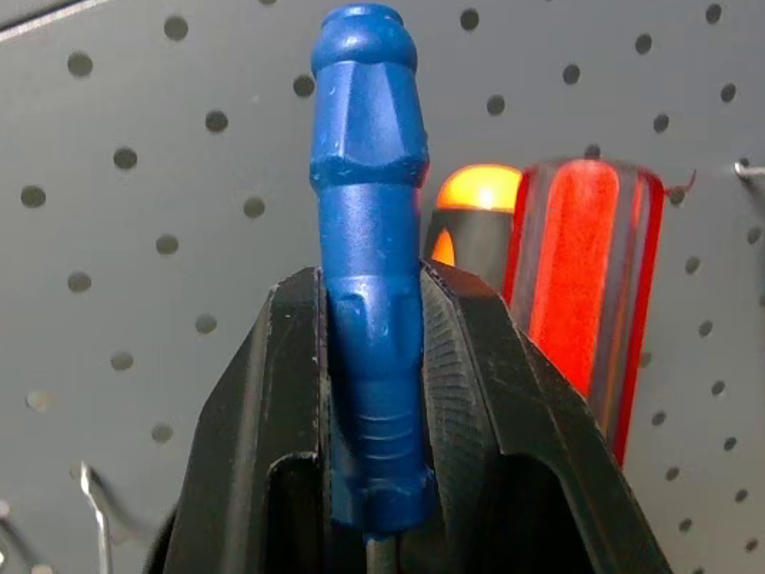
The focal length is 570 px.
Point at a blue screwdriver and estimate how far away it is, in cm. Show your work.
Location: (366, 276)
Endpoints: (366, 3), (375, 540)
Apparent span = √((375 − 366)² + (540 − 3)²) = 537 px
Physical span ≈ 9.0 cm
Distance = focal length × physical span / apparent span = 570 × 9.0 / 537 = 9.6 cm
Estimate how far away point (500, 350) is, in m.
0.07
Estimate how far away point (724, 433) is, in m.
0.23
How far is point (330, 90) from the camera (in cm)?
9.7
